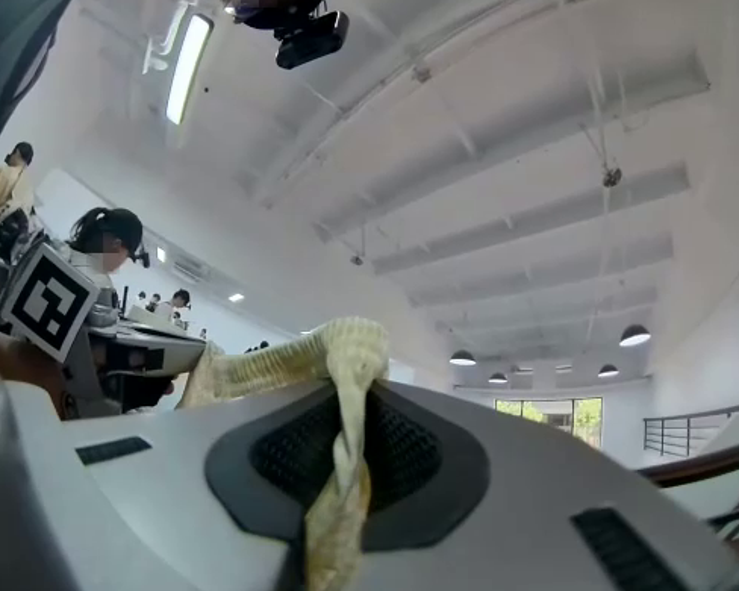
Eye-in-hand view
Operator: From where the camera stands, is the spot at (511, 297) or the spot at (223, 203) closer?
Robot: spot at (223, 203)
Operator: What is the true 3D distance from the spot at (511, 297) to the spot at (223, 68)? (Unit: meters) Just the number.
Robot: 5.87
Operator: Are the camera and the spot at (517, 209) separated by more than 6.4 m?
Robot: no
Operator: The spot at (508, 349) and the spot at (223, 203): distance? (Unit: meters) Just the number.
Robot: 7.71
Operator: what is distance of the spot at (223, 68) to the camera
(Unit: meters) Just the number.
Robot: 1.43
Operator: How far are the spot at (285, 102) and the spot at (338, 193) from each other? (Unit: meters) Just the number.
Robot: 1.52
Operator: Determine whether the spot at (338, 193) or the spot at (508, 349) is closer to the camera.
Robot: spot at (338, 193)
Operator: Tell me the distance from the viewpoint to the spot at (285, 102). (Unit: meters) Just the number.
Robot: 1.85
